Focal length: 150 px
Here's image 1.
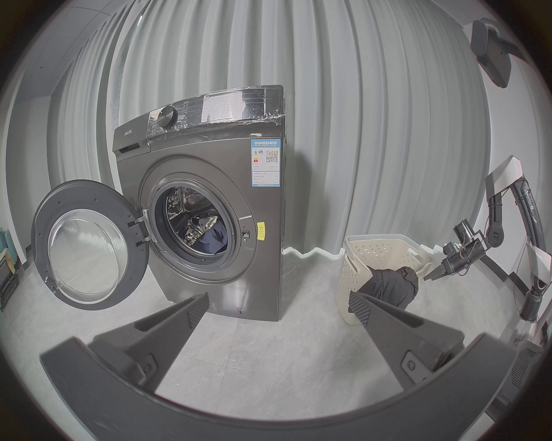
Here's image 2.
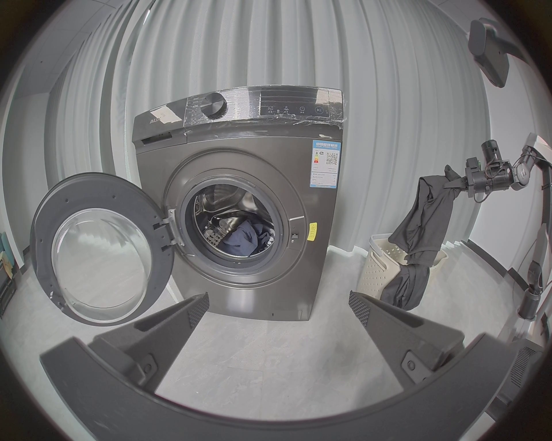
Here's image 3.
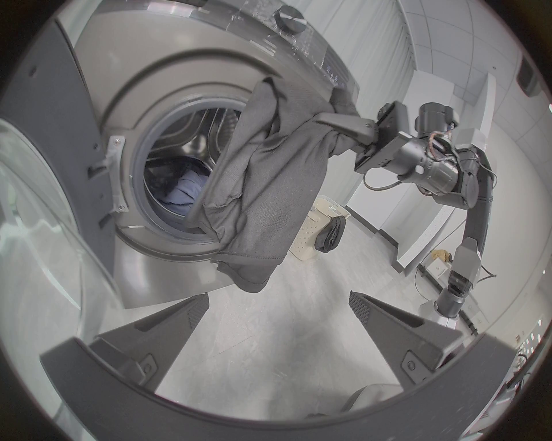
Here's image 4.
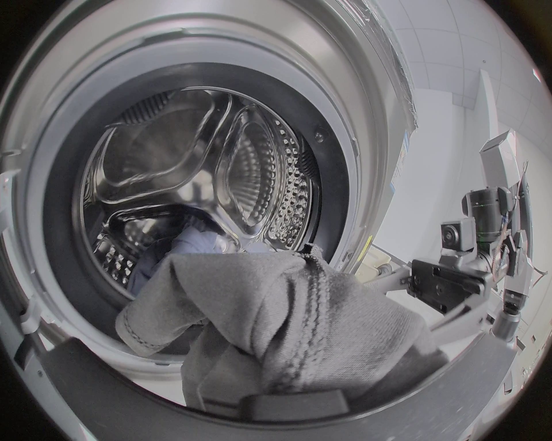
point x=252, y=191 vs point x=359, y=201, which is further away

Point x=252, y=191

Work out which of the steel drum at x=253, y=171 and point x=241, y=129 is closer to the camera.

Point x=241, y=129

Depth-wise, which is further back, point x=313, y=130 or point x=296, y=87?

Point x=313, y=130

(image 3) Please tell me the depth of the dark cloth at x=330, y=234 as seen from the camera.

Approximately 75.4 centimetres

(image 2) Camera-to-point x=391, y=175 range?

Approximately 81.3 centimetres

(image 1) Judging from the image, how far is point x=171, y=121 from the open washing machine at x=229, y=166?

Approximately 20.2 centimetres

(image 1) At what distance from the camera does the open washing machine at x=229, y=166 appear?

Approximately 34.0 centimetres

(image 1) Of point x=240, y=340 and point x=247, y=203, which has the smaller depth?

Point x=247, y=203

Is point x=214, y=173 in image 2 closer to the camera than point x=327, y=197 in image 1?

Yes

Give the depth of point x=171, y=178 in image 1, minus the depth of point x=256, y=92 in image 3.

24.9 centimetres

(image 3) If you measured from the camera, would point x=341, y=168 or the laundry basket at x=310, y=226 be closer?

The laundry basket at x=310, y=226

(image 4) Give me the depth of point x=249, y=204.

Approximately 44.8 centimetres

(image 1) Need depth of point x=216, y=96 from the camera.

Approximately 27.2 centimetres

